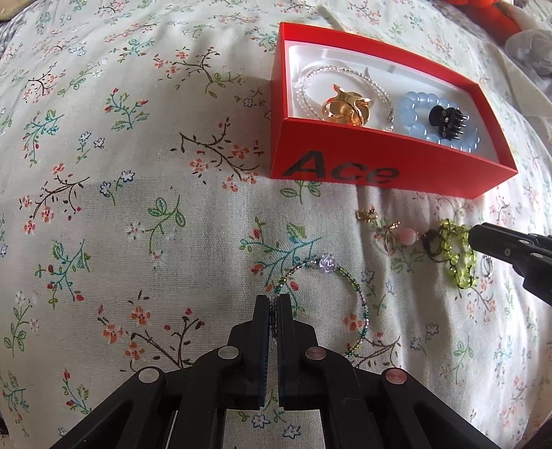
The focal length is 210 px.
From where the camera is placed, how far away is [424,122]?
0.138 m

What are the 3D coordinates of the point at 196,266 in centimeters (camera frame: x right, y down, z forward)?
(-4.3, 1.8, 13.0)

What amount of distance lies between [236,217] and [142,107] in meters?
0.109

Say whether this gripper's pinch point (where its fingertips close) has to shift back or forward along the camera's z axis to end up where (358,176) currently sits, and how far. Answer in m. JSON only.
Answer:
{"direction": "forward", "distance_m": 0.021}

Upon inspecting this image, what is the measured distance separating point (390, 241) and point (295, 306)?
0.076m

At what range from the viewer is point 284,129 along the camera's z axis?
0.351 ft

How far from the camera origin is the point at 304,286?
138mm

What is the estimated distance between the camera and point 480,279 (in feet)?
0.501

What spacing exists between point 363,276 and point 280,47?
145 millimetres

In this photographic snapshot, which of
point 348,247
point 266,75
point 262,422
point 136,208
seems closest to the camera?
point 262,422

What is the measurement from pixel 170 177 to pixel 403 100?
157mm

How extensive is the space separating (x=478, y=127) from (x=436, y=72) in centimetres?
5.7

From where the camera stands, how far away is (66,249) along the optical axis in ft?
0.366

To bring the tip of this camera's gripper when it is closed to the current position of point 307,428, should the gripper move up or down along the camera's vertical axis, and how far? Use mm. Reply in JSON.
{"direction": "down", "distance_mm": 74}

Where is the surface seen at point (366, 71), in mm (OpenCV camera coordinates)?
(64, -116, 147)

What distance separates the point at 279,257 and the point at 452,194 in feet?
0.489

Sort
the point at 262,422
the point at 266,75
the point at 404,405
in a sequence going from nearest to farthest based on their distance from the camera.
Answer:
the point at 404,405
the point at 262,422
the point at 266,75

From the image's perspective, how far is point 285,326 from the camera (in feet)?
0.307

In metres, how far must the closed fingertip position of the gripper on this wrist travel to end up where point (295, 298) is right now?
0.011

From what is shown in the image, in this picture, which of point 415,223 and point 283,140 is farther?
point 415,223

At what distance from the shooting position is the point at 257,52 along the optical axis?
7.04 inches

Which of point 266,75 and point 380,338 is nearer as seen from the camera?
point 380,338

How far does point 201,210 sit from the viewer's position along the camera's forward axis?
0.137 m

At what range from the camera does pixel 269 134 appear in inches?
6.37

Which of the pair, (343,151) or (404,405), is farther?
(343,151)

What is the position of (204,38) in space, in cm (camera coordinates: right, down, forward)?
(-6.7, -17.9, 17.6)

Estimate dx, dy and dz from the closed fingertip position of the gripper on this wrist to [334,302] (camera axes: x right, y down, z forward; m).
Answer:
(0.033, 0.005, 0.007)
